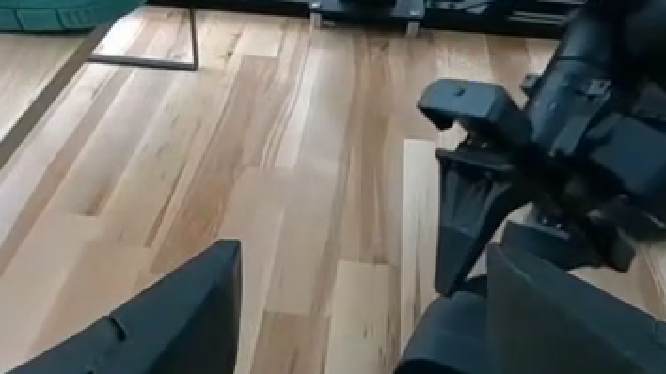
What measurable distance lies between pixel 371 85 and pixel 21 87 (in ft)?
1.157

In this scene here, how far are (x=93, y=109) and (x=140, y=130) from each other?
57mm

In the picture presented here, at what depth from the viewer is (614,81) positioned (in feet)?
1.035

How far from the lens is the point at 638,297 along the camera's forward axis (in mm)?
425

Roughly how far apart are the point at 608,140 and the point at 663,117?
64 millimetres

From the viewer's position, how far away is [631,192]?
29.0cm

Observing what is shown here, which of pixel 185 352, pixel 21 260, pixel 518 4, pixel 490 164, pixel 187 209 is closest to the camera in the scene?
pixel 185 352

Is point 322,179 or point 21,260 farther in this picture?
point 322,179

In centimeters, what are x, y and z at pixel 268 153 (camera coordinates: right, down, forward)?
(-5.6, -2.9, 52.1)

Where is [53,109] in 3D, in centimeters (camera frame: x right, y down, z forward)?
(-25.9, -7.2, 55.4)

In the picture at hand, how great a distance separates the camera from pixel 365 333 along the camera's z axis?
0.394 m

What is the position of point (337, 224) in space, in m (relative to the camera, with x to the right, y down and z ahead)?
(0.003, 0.028, 0.463)

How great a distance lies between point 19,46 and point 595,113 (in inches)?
12.62

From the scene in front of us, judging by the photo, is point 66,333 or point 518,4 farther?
point 518,4

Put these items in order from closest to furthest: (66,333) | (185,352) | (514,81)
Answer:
(185,352)
(66,333)
(514,81)

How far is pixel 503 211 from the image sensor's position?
0.308 metres

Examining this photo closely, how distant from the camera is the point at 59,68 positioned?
338 millimetres

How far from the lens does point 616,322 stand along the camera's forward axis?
0.076 metres

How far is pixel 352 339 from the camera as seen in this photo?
39.2 centimetres

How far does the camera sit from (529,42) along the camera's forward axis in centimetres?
68.4

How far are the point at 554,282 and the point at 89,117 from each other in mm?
528

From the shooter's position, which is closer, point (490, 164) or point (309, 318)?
point (490, 164)

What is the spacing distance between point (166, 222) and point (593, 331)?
413 mm
